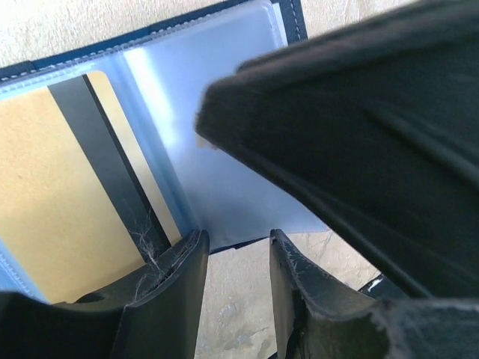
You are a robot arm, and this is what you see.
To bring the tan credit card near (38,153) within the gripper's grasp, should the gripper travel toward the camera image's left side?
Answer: yes
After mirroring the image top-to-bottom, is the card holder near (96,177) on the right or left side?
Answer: left
